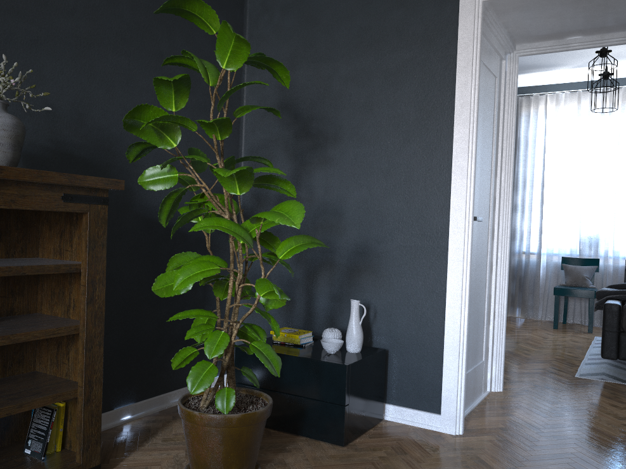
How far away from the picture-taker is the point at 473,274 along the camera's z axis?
3221 mm

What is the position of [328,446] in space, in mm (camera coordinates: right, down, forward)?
(74, 988, 2603)

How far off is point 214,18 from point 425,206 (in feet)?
4.58

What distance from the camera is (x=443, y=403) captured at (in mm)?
2848

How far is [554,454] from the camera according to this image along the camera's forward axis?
8.59ft

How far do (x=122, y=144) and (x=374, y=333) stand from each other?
1642 mm

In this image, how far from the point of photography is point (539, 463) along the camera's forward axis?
2502 millimetres

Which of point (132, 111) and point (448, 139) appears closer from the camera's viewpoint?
point (132, 111)

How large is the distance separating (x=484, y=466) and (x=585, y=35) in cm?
256

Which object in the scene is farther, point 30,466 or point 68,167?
point 68,167

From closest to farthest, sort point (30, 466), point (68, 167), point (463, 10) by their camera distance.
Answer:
point (30, 466), point (68, 167), point (463, 10)

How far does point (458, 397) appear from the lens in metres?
2.82

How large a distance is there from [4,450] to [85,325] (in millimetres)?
633

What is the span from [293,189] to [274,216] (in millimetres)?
557

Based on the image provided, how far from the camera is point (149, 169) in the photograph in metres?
2.42

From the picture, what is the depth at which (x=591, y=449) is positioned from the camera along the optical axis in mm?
2702

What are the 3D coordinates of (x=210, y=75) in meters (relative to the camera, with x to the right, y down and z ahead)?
(-0.41, -0.64, 2.26)

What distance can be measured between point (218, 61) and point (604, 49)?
156 inches

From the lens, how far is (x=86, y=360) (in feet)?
6.92

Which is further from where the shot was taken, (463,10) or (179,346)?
(179,346)

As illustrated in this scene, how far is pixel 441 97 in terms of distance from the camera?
2912mm

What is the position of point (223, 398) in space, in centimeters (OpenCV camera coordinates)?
(-34, 62, 211)

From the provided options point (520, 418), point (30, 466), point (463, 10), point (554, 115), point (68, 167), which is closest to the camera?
point (30, 466)
